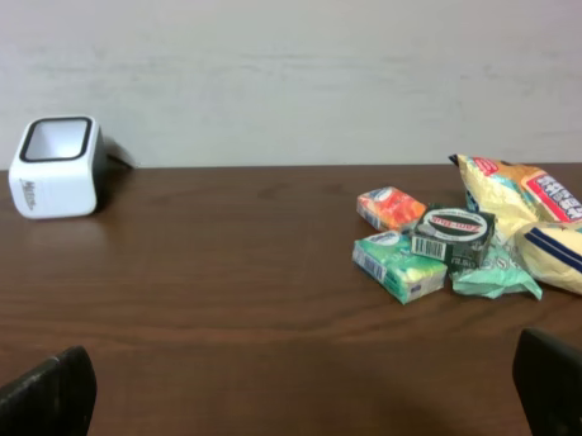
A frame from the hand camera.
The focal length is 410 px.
### If both were equally far from the lens, would the yellow chip bag @ (567, 251) block less of the view behind it than the green pack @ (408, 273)?
No.

### Which would take fewer copies to span the length of a table: the yellow chip bag @ (567, 251) or the green pack?
The yellow chip bag.

### If every pixel's y were replaced by height minus y, which side would the green pack land on, left or right?
Right.

